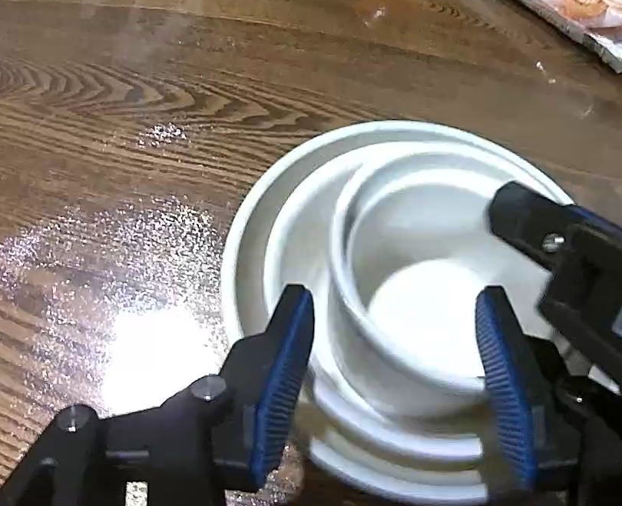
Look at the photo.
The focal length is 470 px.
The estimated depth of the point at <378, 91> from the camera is 26.6 cm.
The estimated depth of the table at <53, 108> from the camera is 23.4 cm.
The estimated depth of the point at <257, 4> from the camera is 29.5 cm.
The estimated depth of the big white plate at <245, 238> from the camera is 14.6 cm.
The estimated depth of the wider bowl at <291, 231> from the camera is 14.7 cm.
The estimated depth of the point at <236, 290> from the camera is 13.9 cm.
